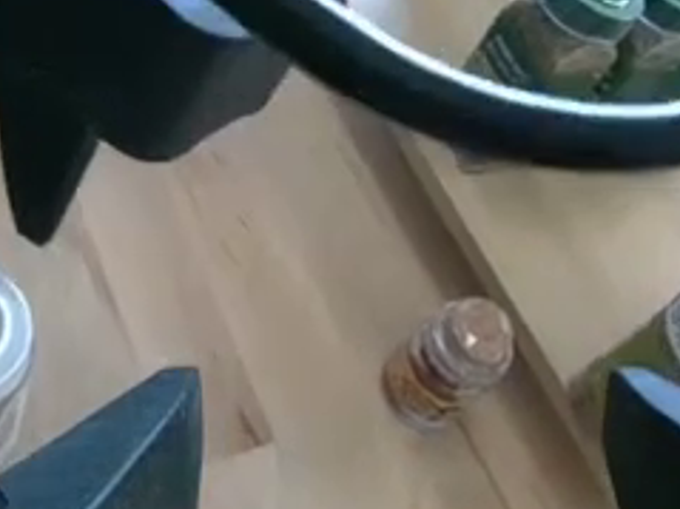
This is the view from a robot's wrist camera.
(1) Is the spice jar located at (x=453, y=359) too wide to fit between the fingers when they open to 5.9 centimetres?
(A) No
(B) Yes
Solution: A
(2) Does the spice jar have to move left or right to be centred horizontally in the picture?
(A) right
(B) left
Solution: B
